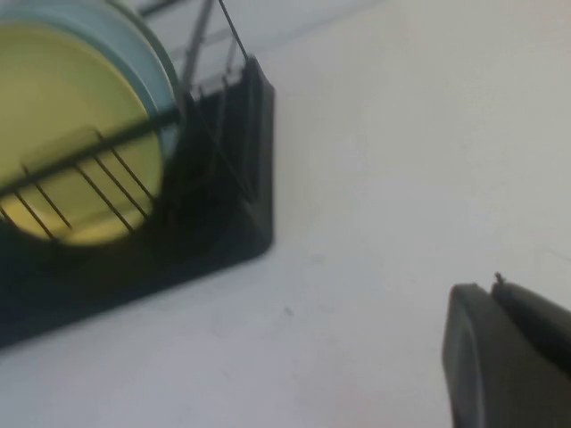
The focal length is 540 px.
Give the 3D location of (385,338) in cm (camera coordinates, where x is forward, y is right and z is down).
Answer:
(31.2, 6.2, 6.8)

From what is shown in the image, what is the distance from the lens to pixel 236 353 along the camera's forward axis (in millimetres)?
354

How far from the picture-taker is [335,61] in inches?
25.09

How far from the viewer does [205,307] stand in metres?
0.401

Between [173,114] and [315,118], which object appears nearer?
[173,114]

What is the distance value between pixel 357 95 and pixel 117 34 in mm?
235

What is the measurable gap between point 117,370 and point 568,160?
0.341 m

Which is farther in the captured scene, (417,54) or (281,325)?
(417,54)

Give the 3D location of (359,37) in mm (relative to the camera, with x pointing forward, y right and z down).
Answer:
(658, 99, -222)

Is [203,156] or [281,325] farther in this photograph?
[203,156]

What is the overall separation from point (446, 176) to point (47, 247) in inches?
14.10

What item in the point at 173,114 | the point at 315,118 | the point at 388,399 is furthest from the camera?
the point at 315,118

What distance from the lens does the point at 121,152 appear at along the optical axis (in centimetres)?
47.5

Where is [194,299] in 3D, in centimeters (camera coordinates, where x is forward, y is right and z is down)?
(41.4, -6.5, 6.1)

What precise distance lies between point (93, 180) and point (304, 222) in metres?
0.197

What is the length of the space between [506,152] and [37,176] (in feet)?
1.178

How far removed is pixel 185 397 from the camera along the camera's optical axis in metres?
0.347

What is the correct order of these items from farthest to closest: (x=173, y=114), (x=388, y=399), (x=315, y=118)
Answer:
(x=315, y=118) → (x=173, y=114) → (x=388, y=399)

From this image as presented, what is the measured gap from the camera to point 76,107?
46.6cm

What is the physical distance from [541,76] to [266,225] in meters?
0.254

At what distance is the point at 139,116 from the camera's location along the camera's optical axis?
18.38 inches

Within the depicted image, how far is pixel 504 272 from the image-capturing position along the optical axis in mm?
311

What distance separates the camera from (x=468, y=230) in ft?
1.135
